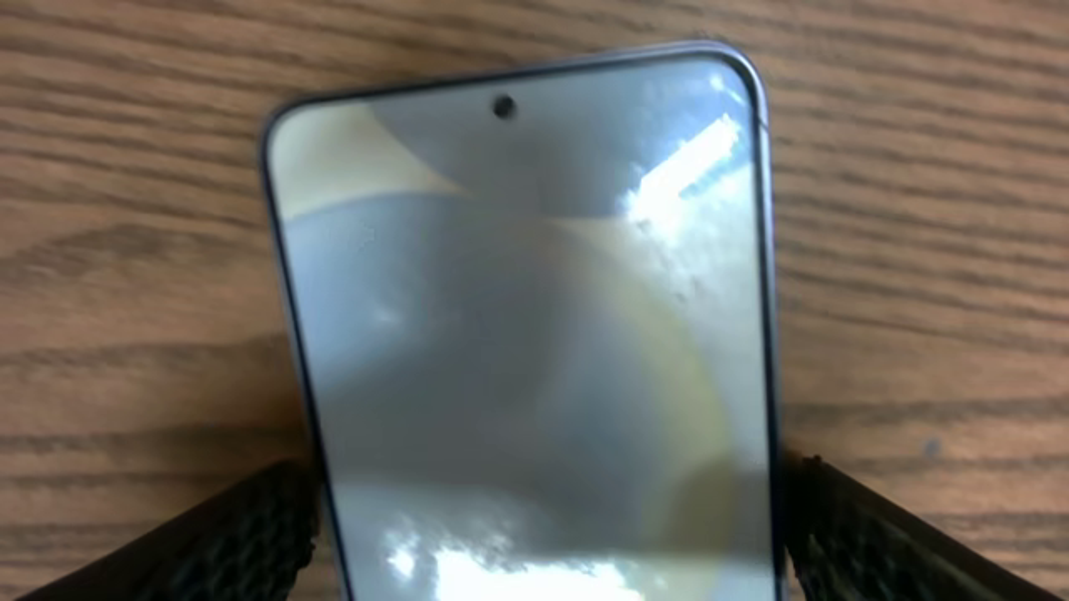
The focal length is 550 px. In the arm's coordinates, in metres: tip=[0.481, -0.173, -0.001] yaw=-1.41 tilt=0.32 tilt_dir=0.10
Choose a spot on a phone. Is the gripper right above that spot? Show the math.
Phone: at (521, 211)
Where the gripper would land: (530, 493)
Gap right in the image ≈ -0.002 m
Gap up in the image ≈ 0.049 m
Image right, in the arm's axes = (cos(yaw), sin(yaw)) = (cos(-1.41), sin(-1.41)) = (0.160, -0.987)
Image up, in the arm's axes = (-sin(yaw), cos(yaw)) = (0.987, 0.160)
Move = gap right * image right + gap up * image up = -0.002 * (0.160, -0.987) + 0.049 * (0.987, 0.160) = (0.048, 0.010) m
New position = tip + move = (0.481, -0.173) + (0.048, 0.010) = (0.529, -0.163) m
Length of the move = sqrt(0.048^2 + 0.010^2) = 0.049 m
Lined up (within 0.02 m)? 0.049 >= 0.02, so no
